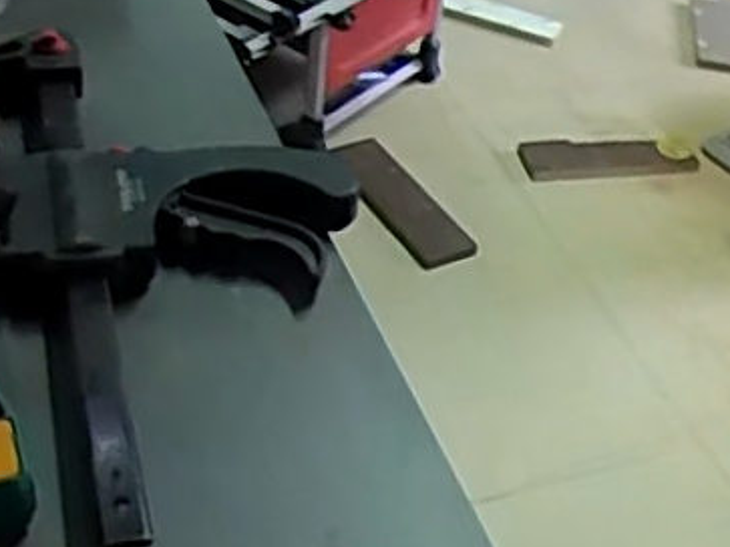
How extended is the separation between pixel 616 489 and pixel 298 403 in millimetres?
1103

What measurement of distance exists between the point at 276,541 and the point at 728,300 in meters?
1.442

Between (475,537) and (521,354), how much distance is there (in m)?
1.175

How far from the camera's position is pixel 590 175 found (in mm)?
1989

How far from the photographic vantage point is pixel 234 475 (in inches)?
17.66

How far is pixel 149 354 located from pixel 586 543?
110.3cm

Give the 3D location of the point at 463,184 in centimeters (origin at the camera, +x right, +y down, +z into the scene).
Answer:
(15.9, -14.4, 190.8)

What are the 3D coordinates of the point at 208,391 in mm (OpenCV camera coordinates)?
(-63, 47, 481)

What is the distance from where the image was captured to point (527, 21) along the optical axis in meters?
2.325

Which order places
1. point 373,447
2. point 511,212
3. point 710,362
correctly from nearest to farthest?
point 373,447, point 710,362, point 511,212

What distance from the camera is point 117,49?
725 mm

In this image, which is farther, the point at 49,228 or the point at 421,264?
the point at 421,264

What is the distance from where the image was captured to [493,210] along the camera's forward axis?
1868mm

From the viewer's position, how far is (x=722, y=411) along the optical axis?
1.595m

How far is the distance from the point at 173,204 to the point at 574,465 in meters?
1.063

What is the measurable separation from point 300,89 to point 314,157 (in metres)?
1.508

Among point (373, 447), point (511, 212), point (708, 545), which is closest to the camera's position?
point (373, 447)

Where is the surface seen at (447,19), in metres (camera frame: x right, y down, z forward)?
(0.156, -0.481, 2.240)

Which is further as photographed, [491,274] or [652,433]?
[491,274]

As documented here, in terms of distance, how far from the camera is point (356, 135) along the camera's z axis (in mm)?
2003

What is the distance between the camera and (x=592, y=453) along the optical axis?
4.984 ft

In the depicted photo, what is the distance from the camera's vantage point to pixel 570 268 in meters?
1.771

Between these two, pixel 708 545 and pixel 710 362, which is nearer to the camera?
pixel 708 545
